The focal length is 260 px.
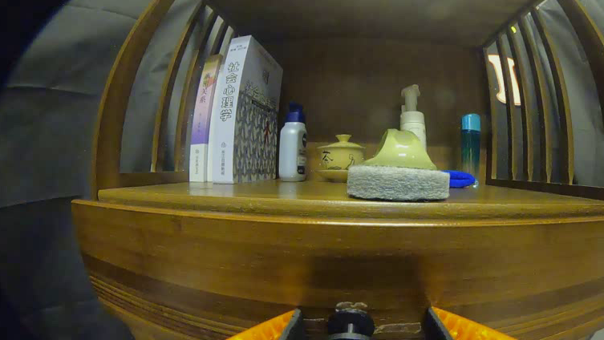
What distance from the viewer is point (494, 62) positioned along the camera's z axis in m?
0.396

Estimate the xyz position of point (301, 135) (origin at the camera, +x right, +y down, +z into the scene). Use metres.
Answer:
(-0.003, -0.061, 0.409)

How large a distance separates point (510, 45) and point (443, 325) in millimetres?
514

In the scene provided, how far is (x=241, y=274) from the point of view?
0.503 feet

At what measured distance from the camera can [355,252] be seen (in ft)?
0.451

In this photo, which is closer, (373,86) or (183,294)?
(183,294)

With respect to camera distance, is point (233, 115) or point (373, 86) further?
point (373, 86)

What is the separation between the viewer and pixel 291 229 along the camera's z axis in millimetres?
147

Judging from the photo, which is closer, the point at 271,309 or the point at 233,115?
the point at 271,309

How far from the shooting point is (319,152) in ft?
1.362

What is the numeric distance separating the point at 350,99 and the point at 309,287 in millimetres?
458

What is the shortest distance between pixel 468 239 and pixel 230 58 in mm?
384

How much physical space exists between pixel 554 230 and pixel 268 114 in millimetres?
442

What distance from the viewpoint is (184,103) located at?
371 mm

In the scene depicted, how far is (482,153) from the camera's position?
44.7 centimetres

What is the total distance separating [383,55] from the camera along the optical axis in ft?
1.657

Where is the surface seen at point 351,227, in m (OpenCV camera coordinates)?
(0.027, 0.036, 0.139)

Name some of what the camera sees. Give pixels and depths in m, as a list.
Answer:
- wooden cabinet (354, 257): 0.138 m
- pump bottle (412, 116): 0.411 m
- small lidded pot (340, 156): 0.391 m
- white bottle (292, 151): 0.399 m
- grey sponge (398, 183): 0.162 m
- teal bottle (471, 140): 0.375 m
